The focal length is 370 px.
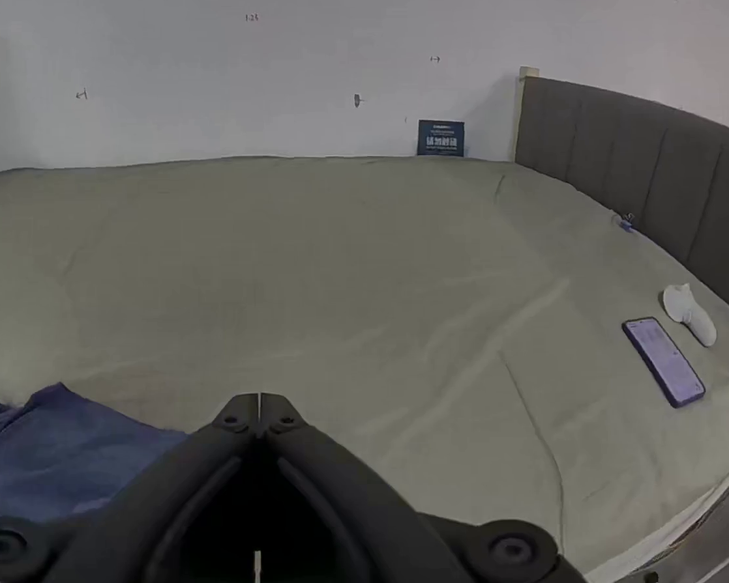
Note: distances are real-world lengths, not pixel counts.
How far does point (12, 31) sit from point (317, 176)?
4.289 feet

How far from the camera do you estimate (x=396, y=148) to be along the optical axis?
1237 mm

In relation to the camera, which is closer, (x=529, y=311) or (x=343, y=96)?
(x=529, y=311)

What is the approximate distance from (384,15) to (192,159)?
0.826m

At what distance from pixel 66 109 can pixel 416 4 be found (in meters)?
1.302

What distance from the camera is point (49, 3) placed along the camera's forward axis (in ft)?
2.173

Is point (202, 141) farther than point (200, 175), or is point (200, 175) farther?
point (202, 141)

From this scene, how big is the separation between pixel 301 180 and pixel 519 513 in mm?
855

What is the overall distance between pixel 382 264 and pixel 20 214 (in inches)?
33.86

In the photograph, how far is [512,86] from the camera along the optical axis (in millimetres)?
1171

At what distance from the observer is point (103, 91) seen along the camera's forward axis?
2.982 ft

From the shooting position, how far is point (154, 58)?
89.8 cm

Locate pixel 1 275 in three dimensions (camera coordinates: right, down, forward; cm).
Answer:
(-60.0, -0.2, 41.4)

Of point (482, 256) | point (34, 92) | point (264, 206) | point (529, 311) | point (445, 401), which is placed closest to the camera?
point (445, 401)

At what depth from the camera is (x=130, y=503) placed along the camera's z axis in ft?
0.171

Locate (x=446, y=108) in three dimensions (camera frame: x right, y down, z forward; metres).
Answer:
(0.315, -0.617, 1.188)

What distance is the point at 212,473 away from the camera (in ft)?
0.228

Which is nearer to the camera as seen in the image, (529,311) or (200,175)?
(529,311)

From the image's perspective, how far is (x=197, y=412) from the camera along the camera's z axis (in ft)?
1.054

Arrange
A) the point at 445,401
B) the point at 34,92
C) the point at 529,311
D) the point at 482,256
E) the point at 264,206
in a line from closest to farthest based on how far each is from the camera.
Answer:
1. the point at 445,401
2. the point at 529,311
3. the point at 482,256
4. the point at 264,206
5. the point at 34,92

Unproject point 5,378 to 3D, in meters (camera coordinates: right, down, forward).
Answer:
(-0.392, 0.122, 0.277)

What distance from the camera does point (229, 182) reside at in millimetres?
880

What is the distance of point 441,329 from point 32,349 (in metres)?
0.510
